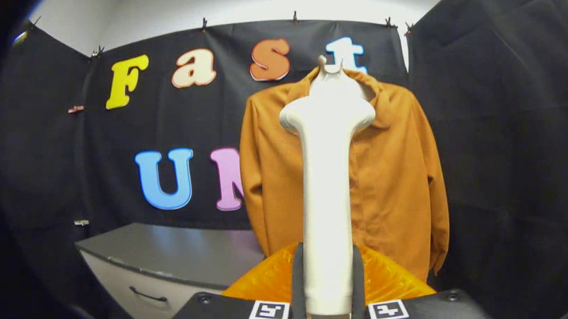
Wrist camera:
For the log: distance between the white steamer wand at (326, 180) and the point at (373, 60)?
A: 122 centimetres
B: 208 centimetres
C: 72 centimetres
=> A: 122 centimetres
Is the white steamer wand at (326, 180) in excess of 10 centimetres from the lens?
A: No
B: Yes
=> B: Yes
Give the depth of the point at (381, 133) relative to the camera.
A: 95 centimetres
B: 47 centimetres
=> B: 47 centimetres
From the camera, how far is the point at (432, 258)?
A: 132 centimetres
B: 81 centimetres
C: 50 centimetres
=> C: 50 centimetres
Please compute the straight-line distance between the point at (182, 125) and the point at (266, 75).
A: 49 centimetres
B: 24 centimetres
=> A: 49 centimetres
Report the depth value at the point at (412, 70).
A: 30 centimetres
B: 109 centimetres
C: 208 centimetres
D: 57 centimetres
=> B: 109 centimetres
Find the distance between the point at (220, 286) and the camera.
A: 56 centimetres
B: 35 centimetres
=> B: 35 centimetres
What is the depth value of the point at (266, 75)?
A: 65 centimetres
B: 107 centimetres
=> B: 107 centimetres
